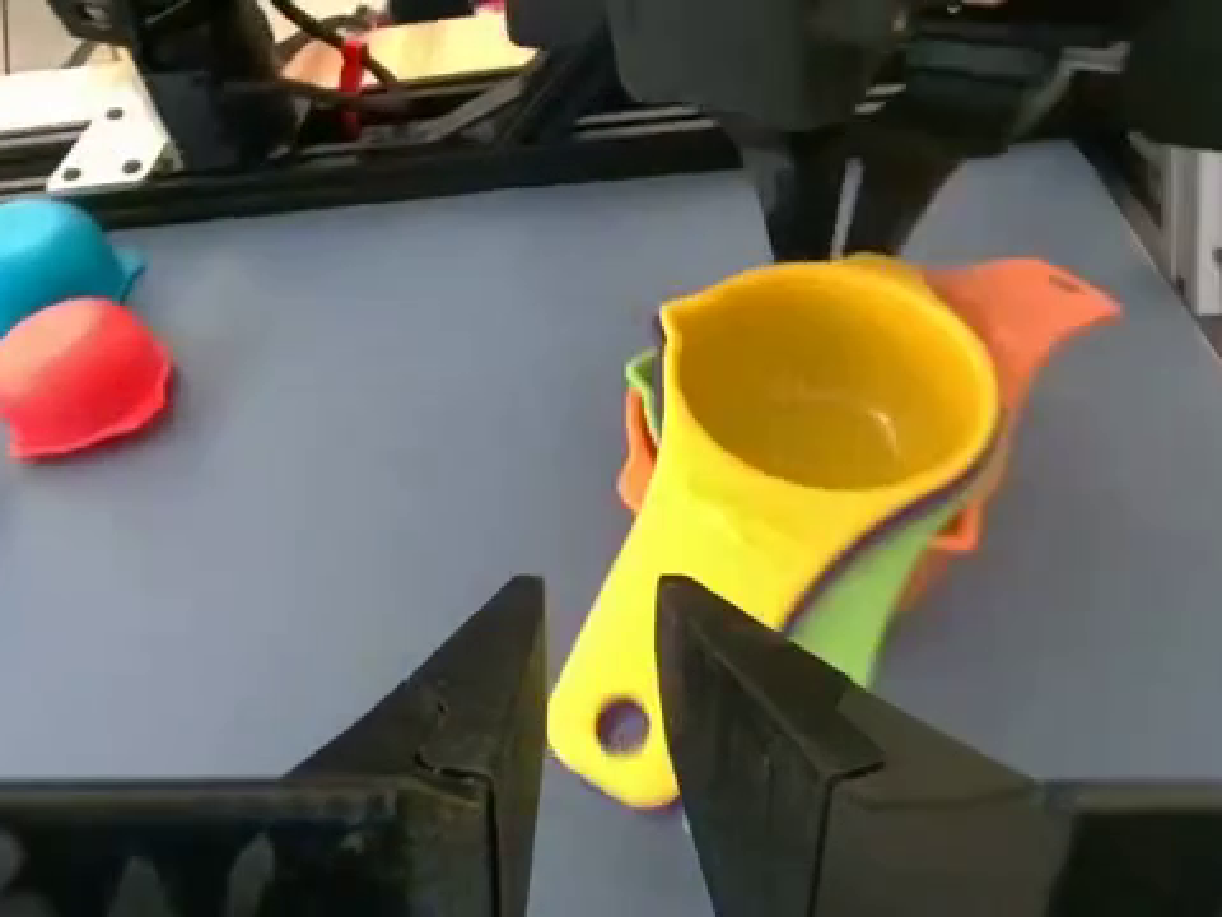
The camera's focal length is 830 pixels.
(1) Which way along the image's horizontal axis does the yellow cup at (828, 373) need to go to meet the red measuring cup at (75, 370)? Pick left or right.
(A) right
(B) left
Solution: B
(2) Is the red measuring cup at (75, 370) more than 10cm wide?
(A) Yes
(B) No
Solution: B
